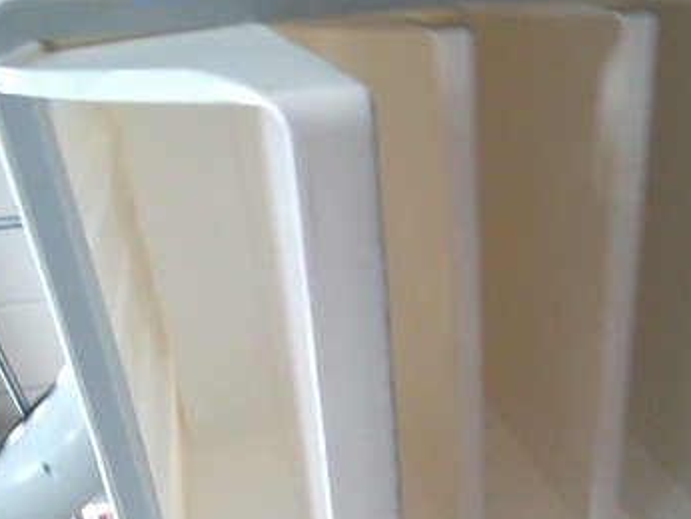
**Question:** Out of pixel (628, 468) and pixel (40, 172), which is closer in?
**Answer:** Closer: pixel (40, 172)

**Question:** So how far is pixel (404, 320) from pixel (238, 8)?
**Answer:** Looks like 5.4 inches.

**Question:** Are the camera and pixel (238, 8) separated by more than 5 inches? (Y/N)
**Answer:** Y

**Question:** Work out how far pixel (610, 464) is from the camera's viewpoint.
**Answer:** The depth is 13.1 inches.

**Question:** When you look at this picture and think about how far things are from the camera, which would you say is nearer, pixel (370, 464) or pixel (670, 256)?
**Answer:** Pixel (370, 464) is in front.

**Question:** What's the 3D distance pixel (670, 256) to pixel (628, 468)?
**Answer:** The distance is about 4.4 inches.

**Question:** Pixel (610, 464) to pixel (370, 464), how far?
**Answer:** Somewhere around 9.6 inches.

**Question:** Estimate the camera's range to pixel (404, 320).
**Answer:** Looks like 12.3 inches.

